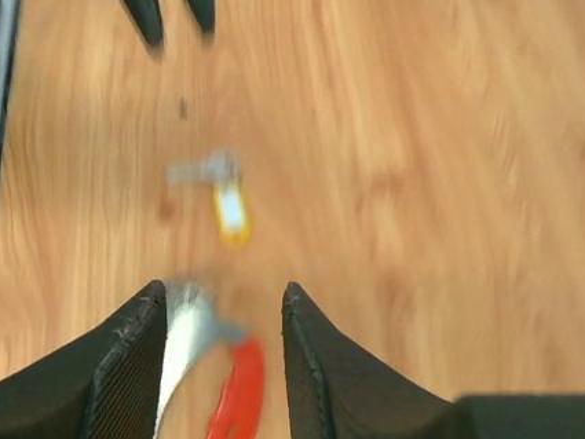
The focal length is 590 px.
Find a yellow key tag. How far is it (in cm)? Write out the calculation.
Location: (229, 196)
Endpoints: (225, 183), (237, 244)
Span in pixels = sqrt((237 - 225)^2 + (244 - 183)^2) = 62 px
True span ≈ 4.6 cm
Distance = focal length * true span / span in pixels = 590 * 4.6 / 62 = 43.8 cm
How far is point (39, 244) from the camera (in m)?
0.392
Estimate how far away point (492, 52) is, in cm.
52.4
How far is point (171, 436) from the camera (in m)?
0.350
